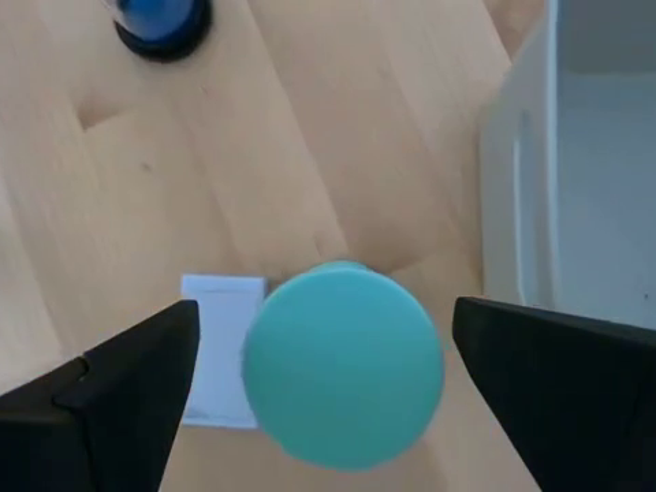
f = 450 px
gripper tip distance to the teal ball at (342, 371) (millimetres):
16
